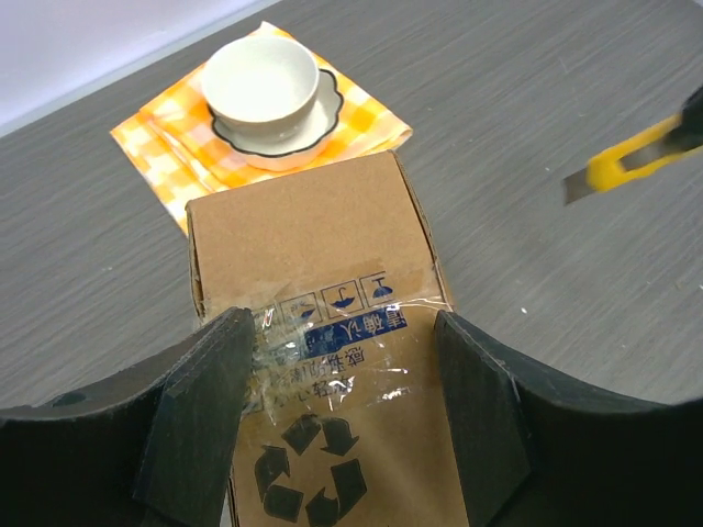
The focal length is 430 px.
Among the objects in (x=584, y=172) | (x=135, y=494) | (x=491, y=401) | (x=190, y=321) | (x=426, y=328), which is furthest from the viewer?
(x=190, y=321)

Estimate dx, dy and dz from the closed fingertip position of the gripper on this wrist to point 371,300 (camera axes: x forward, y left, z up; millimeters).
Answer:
(8, -10, 6)

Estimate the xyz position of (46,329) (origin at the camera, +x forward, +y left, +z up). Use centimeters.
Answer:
(40.6, 29.1, -6.1)

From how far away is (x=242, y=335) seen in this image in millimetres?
133

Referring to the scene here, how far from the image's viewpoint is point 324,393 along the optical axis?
0.145m

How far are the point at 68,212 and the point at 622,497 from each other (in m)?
0.531

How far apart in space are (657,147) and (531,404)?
22.0 centimetres

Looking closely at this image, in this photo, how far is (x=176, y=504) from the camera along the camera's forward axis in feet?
0.276

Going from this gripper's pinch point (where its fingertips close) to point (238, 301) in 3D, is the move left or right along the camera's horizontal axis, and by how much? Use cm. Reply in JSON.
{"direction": "left", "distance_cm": 3.7}

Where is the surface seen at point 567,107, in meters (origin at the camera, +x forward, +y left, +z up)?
(0.518, -0.260, 0.193)

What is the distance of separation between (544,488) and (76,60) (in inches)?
25.00

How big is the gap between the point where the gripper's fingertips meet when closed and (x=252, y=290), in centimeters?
3.5

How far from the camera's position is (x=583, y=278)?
0.431 meters

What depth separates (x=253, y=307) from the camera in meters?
0.152

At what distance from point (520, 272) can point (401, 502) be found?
340 millimetres

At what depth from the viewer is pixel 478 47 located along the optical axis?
21.83 inches

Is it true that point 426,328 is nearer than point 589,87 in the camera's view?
Yes

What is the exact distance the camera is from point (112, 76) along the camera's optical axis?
534 millimetres

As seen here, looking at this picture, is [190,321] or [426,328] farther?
[190,321]

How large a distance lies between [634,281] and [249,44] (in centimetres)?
46.0

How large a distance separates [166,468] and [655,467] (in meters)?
0.077

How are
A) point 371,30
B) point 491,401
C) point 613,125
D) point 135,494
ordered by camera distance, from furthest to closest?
point 371,30 → point 613,125 → point 491,401 → point 135,494

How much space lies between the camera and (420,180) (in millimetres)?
475

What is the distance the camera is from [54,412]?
5.8cm

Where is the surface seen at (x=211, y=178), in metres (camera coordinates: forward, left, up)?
(0.458, 0.150, 0.093)

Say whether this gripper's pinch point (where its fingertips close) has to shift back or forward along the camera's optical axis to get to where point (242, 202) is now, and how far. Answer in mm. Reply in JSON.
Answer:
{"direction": "forward", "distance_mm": 24}
